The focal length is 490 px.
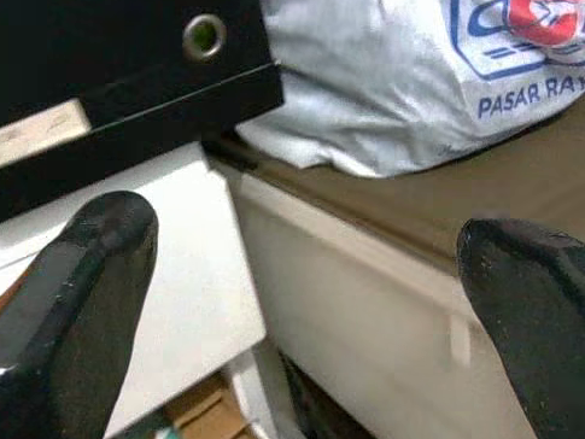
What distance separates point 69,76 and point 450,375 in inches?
10.60

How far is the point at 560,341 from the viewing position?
72mm

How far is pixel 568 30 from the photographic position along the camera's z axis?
0.349 m

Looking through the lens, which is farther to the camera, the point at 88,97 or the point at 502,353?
the point at 88,97

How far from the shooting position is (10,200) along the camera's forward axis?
0.263 meters

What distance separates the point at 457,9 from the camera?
0.337m

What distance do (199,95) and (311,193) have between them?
10.2 cm

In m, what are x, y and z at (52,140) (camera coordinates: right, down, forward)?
(-0.131, -0.043, 0.262)

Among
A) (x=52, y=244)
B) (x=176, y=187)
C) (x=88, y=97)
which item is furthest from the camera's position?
(x=176, y=187)

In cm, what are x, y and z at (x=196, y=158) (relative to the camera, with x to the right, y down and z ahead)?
(-6.6, -4.1, 33.3)

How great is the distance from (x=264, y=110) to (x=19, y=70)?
0.147 metres

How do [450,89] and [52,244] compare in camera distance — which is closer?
[52,244]

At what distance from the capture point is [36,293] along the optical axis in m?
0.062

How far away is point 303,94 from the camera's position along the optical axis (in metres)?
0.387

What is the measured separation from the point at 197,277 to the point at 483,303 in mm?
270

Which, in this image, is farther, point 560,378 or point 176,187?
point 176,187

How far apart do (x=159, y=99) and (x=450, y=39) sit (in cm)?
20.6

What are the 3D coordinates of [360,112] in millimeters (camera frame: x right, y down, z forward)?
(50, -79, 361)

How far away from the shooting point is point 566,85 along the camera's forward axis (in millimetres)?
386

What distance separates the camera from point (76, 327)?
0.203ft

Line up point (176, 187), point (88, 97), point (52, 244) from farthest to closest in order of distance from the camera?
1. point (176, 187)
2. point (88, 97)
3. point (52, 244)

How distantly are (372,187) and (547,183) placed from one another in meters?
0.115

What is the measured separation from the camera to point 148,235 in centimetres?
9.3
